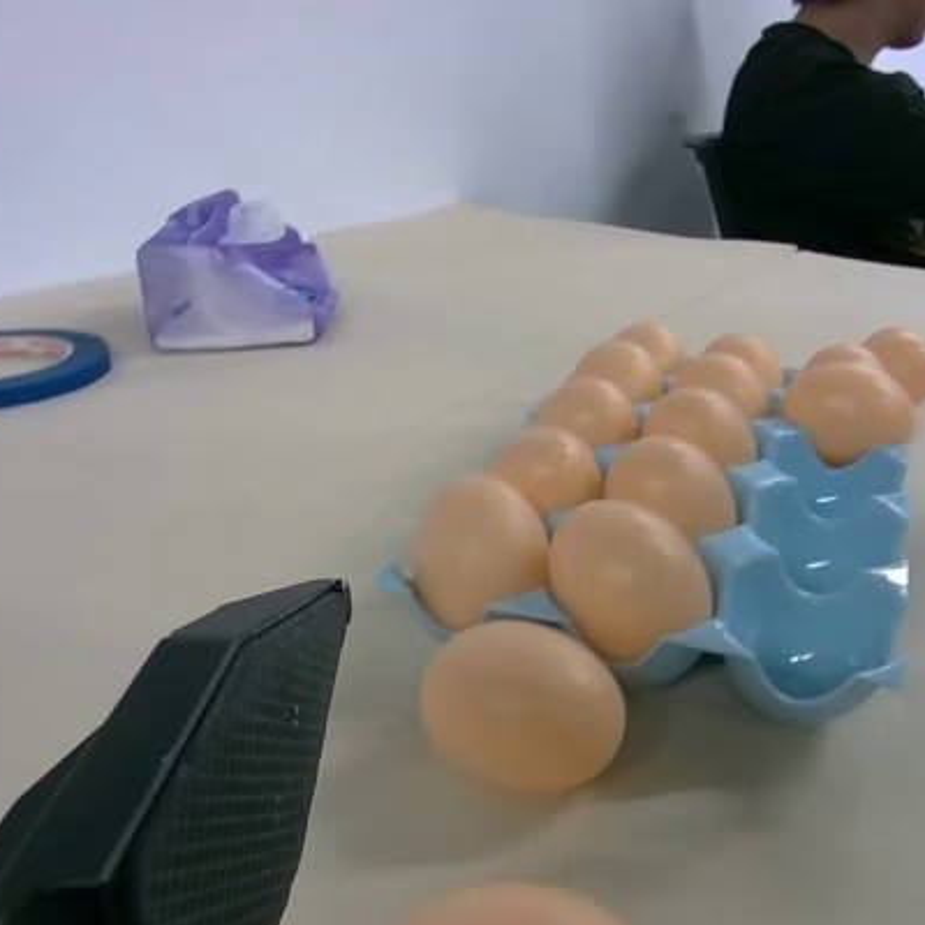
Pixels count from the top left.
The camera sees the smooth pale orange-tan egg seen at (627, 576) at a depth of 0.231 m.
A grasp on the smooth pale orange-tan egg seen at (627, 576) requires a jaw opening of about 0.036 m.
